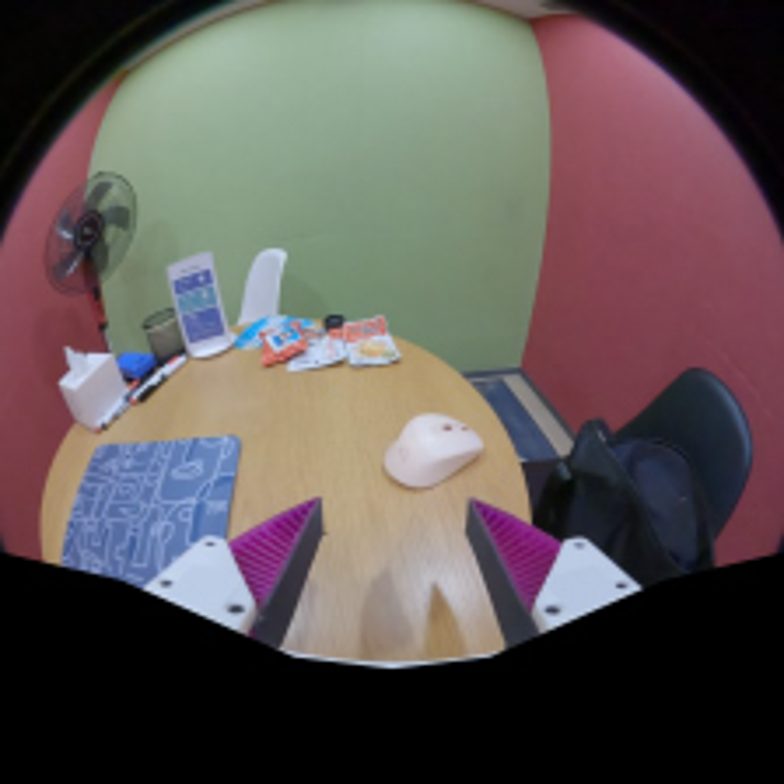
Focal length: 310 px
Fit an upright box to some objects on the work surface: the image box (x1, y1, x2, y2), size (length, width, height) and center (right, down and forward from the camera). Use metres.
white computer mouse: [385, 413, 483, 486], [0.099, 0.058, 0.045], [0.043, 0.064, 0.317] m

